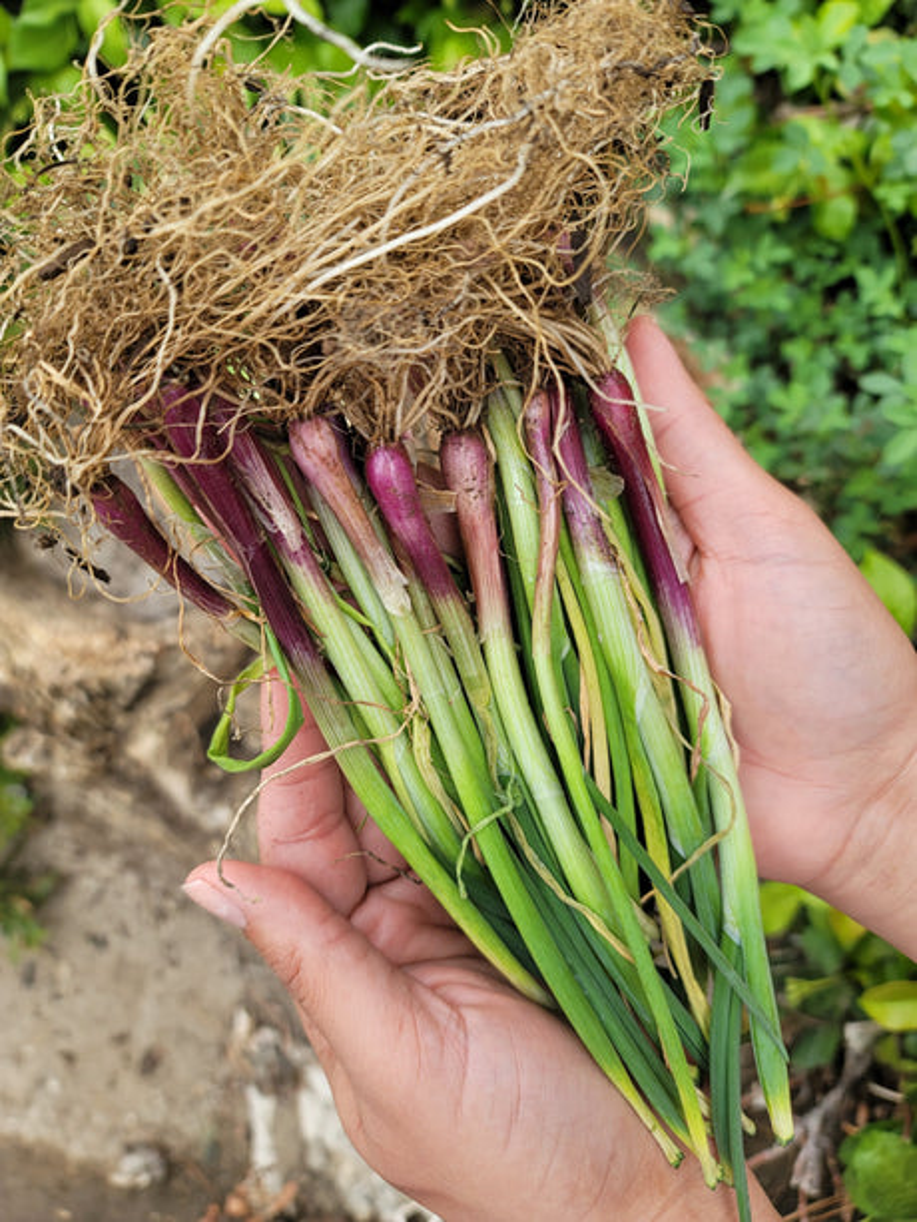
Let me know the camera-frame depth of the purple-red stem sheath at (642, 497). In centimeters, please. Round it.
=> 35 cm.
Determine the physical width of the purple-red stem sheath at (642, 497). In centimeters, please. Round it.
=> 1 cm.
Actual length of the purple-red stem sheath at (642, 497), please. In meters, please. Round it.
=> 0.07 m.
